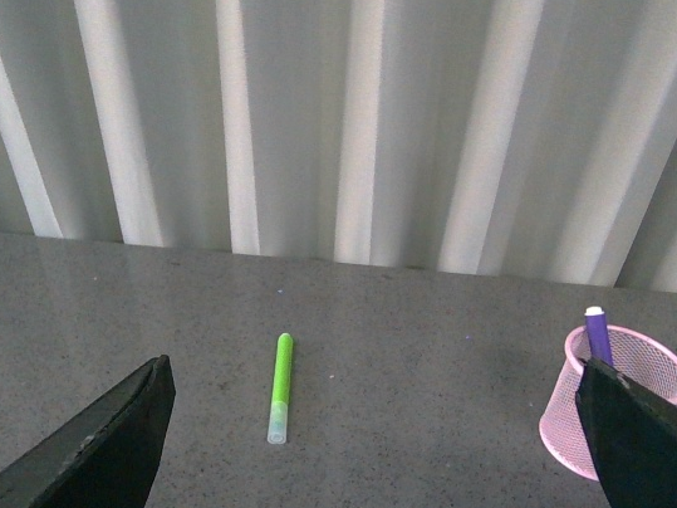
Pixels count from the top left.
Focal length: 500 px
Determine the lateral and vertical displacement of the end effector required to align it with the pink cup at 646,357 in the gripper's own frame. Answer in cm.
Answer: The in-plane displacement from the gripper axis to the pink cup at 646,357 amounts to 25.7 cm to the right and 19.7 cm down.
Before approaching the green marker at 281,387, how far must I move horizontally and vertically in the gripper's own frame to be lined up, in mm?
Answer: You'd move 49 mm to the left and 258 mm down.
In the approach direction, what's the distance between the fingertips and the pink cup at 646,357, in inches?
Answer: It's 9.6 in.
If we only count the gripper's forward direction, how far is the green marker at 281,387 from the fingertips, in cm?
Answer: Roughly 27.5 cm ahead of the tips.
